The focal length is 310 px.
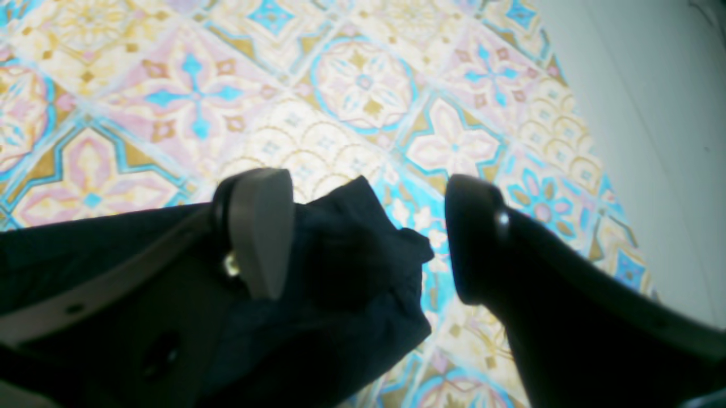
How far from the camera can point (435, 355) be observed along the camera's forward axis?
0.661ft

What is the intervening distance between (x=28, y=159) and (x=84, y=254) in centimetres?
8.2

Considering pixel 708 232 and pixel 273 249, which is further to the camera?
pixel 708 232

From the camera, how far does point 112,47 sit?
20.1cm

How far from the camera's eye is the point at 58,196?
17.2 cm

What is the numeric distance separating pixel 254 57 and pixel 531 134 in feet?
0.777

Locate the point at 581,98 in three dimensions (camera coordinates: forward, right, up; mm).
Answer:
(304, 213, 104)

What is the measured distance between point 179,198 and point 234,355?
0.319 feet

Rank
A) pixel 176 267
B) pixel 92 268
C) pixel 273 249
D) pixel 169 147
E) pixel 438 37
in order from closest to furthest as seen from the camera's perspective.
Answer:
pixel 176 267, pixel 273 249, pixel 92 268, pixel 169 147, pixel 438 37

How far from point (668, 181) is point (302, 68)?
369 mm

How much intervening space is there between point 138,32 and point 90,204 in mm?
121

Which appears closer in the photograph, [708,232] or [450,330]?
[450,330]

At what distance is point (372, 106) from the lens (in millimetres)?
239

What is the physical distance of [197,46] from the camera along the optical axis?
216 mm

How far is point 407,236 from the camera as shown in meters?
0.208

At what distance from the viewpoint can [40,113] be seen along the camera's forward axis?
181mm

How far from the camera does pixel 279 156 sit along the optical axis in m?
0.211

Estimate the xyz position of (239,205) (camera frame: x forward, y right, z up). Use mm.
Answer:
(80, -32, 0)

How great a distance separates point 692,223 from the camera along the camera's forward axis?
0.303m

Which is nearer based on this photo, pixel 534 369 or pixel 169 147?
pixel 534 369

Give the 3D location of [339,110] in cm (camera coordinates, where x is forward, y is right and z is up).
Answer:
(23.1, -1.8, 7.0)

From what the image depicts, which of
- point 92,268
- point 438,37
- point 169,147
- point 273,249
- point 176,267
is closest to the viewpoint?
point 176,267

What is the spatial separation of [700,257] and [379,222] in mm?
330
